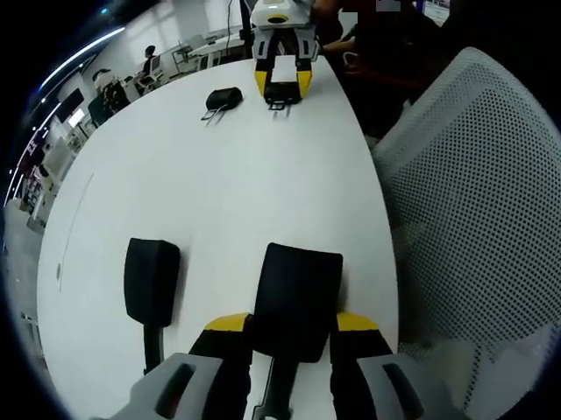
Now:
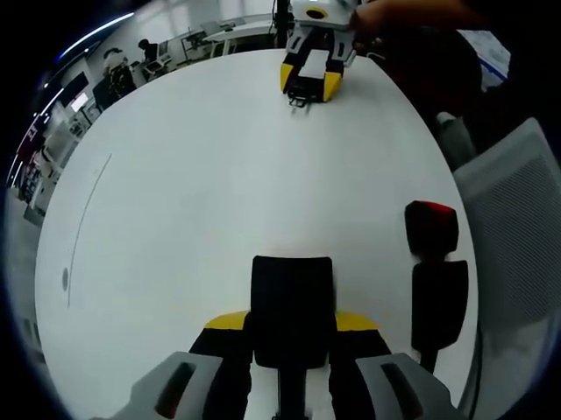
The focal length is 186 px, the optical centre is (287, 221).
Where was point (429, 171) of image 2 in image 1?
[331, 152]
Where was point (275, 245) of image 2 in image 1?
[158, 231]
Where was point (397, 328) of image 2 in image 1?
hidden
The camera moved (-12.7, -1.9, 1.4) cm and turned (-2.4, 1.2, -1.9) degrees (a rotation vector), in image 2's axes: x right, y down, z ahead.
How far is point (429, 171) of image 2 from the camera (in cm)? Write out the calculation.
Same point in image 1: (331, 152)
Lens distortion: too large to triangulate
Estimated depth ~ 17.2 cm
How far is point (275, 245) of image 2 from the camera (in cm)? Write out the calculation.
Same point in image 1: (158, 231)
Lens distortion: too large to triangulate
Estimated depth ~ 14.2 cm
